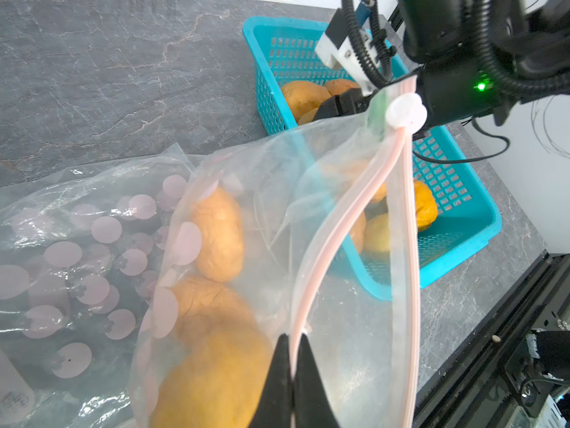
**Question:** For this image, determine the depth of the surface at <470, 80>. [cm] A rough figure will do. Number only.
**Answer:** 18

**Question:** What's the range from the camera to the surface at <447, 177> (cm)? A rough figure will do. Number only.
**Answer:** 35

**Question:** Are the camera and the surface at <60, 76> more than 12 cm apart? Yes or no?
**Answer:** yes

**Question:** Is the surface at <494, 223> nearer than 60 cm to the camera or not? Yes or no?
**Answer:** yes

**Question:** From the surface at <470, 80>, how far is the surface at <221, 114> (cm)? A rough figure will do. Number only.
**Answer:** 30

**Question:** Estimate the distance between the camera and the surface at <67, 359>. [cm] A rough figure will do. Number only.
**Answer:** 20

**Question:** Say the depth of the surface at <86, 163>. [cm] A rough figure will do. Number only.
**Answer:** 26

